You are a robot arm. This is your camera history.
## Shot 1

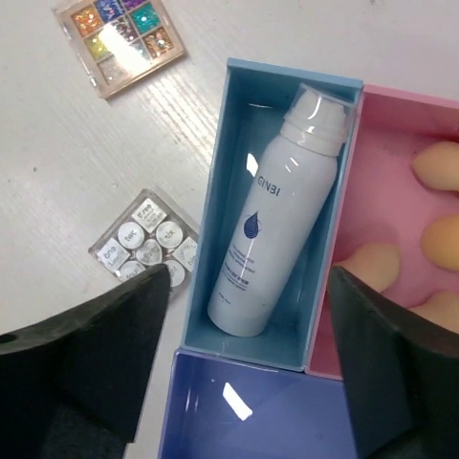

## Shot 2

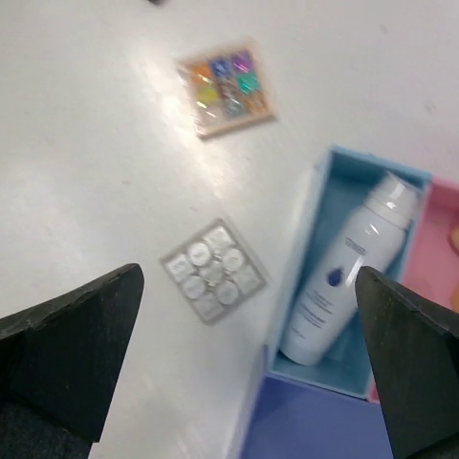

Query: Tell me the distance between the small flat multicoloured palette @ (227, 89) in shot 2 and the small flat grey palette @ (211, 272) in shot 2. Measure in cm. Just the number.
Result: 16.1
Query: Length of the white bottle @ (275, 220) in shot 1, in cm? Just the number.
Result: 15.2
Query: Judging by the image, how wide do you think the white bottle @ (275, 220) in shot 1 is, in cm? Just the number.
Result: 4.2
